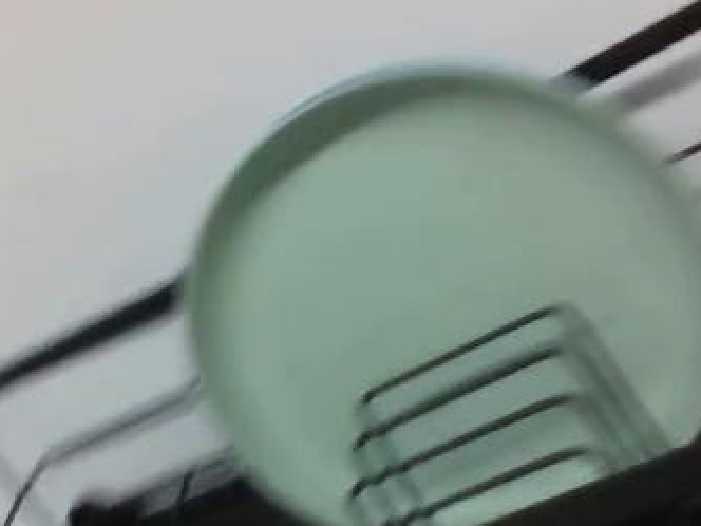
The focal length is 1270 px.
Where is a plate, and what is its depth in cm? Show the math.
Location: (425, 208)
Opposite edges: (205, 387), (686, 195)
Size in pixels = sqrt((686 - 205)^2 + (387 - 195)^2) = 518 px
Physical size ≈ 19.3 cm
Depth = focal length * physical size / size in pixels = 1270 * 19.3 / 518 = 47.3 cm
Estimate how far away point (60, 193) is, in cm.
64.7
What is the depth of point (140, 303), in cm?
66.6
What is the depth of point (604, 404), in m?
0.485
